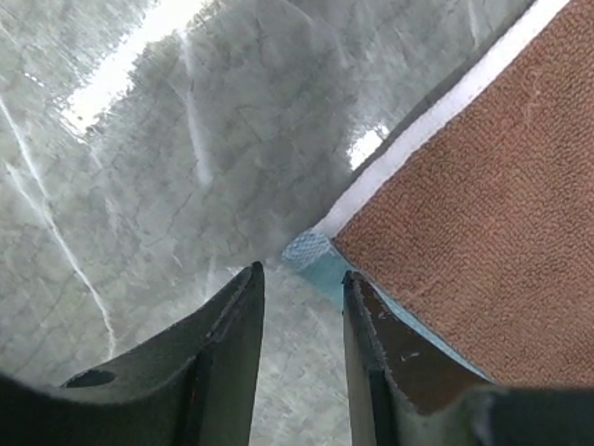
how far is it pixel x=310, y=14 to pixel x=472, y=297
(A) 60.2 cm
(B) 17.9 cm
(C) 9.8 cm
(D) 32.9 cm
(C) 9.8 cm
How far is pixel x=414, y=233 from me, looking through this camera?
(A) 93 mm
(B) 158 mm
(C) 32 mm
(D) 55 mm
(B) 158 mm
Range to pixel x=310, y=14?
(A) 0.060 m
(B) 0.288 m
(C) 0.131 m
(C) 0.131 m
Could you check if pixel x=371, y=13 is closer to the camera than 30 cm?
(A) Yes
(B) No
(A) Yes
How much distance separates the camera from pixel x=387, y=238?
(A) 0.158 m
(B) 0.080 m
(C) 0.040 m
(A) 0.158 m
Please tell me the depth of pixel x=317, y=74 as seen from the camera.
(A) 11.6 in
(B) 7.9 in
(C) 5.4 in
(C) 5.4 in
